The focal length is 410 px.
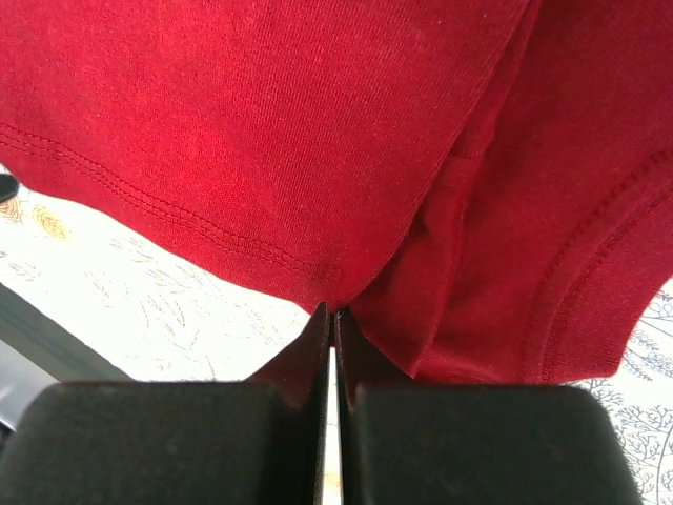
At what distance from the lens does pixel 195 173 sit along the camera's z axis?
0.137 metres

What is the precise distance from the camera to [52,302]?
279 mm

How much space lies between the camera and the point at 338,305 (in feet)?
0.486

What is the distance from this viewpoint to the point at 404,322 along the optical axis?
141 millimetres

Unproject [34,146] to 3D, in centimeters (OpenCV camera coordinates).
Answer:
(-12.1, -4.4, 16.3)

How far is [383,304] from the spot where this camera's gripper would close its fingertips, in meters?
0.019

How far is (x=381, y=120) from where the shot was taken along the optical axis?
0.344ft

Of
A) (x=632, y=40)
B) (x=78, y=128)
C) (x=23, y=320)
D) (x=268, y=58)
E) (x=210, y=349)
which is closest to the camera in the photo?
(x=632, y=40)

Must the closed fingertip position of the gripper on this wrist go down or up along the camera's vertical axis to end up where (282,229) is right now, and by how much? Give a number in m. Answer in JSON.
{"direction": "up", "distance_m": 0.028}

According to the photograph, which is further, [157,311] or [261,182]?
[157,311]

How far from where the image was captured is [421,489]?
0.029 metres

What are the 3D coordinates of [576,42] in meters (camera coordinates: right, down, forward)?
(0.049, -0.044, 0.083)

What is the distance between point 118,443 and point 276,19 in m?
0.093

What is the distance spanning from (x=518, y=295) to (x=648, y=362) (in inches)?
1.65

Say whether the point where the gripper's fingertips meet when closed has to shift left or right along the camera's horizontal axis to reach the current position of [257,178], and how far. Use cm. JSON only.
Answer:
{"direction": "left", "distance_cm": 2.3}

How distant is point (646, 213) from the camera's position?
95 millimetres

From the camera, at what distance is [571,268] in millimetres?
110

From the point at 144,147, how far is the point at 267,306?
8.0cm

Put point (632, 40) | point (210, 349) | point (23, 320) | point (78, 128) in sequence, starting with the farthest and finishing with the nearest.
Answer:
point (23, 320) → point (210, 349) → point (78, 128) → point (632, 40)

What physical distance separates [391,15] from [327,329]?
80mm

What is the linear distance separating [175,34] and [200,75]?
1.1 centimetres

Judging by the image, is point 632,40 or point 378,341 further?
point 378,341

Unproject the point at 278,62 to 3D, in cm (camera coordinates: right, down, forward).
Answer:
(-1.4, -4.8, 10.1)

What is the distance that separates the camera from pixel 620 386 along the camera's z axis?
0.129 metres

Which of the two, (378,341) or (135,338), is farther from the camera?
(135,338)

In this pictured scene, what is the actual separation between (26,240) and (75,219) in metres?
0.065

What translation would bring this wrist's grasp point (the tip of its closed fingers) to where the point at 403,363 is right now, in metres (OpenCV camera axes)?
(0.025, 0.018, -0.004)
